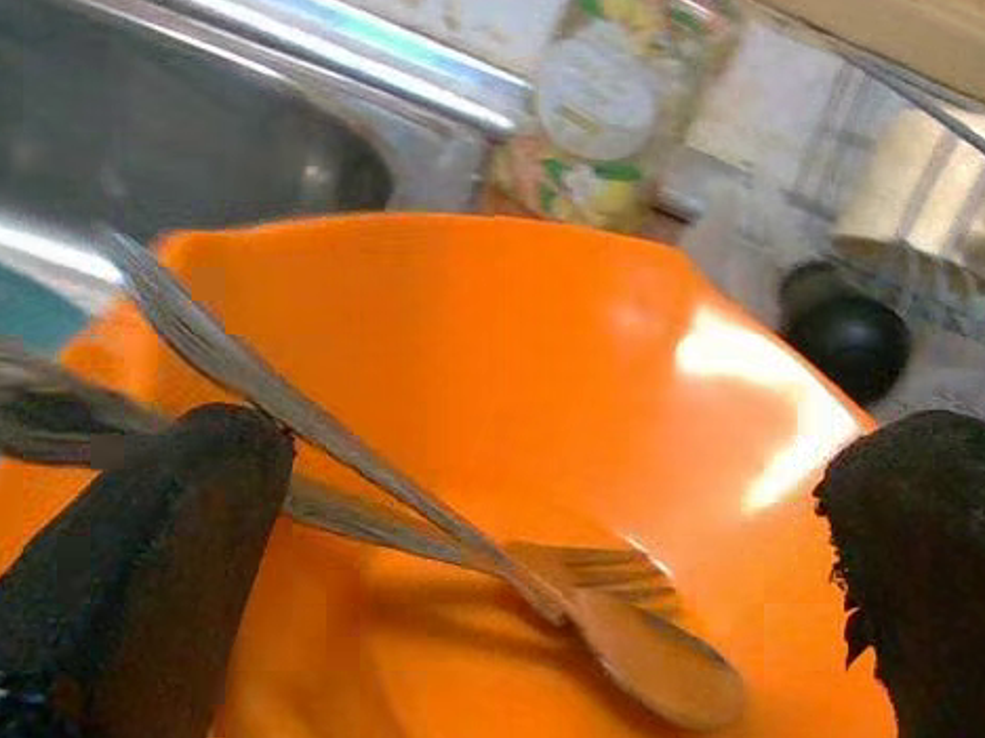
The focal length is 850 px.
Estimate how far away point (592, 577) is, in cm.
21.1
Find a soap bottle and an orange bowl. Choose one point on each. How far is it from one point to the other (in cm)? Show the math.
Soap bottle: at (647, 30), depth: about 37.0 cm
Orange bowl: at (552, 373), depth: about 23.0 cm
Difference across the image: about 15.6 cm
Depth difference = 37.0 - 23.0 = 14.0 cm
Distance = sqrt(difference across the image^2 + depth difference^2) = sqrt(15.6^2 + 14.0^2) = 21.0 cm
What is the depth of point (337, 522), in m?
0.169
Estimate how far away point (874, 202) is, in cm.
42.7
